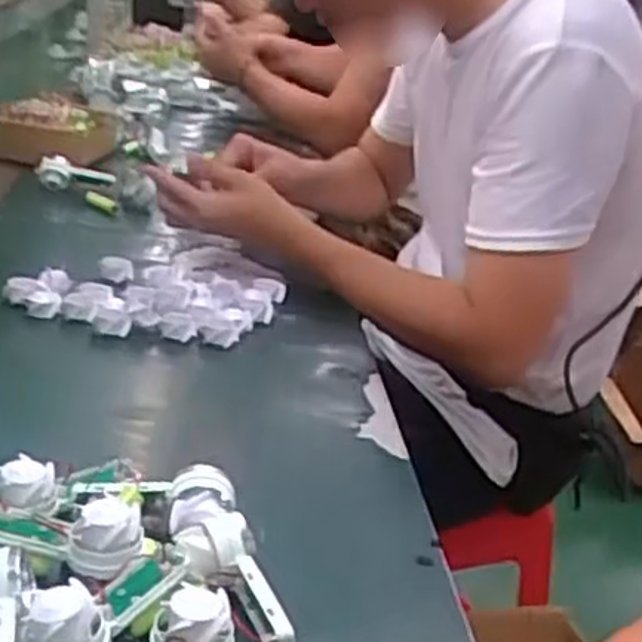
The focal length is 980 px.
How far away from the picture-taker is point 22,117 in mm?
1190

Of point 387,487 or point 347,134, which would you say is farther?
point 347,134

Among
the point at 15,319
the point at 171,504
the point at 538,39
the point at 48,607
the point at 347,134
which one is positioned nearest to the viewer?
the point at 48,607

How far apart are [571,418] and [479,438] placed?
10.0cm

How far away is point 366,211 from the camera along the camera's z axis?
1241 mm

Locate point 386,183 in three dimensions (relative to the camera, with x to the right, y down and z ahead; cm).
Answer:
(8.4, -17.9, 129.7)

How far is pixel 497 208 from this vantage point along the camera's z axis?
867mm

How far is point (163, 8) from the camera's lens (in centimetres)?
253.9

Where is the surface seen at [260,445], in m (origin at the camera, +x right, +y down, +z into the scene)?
(-0.042, 0.086, 0.673)

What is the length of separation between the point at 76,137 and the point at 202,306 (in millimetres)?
509

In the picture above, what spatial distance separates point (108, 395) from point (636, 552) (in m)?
1.524

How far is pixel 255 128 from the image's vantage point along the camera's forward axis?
1.601 meters

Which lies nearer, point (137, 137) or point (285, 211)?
point (285, 211)

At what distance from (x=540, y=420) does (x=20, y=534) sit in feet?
2.188

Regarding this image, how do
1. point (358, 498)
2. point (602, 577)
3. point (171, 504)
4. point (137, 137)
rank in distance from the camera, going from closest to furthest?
point (171, 504)
point (358, 498)
point (137, 137)
point (602, 577)

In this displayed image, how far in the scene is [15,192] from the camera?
1.088 meters

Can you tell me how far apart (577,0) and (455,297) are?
0.273 m

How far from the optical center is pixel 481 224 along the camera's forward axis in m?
0.874

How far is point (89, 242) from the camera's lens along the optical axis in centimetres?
99.4

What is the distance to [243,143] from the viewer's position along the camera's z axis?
1.052 m

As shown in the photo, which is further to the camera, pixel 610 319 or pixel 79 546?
pixel 610 319

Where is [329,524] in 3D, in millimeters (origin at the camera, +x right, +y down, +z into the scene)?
(6, 125, 599)

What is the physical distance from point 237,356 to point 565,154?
0.338 metres
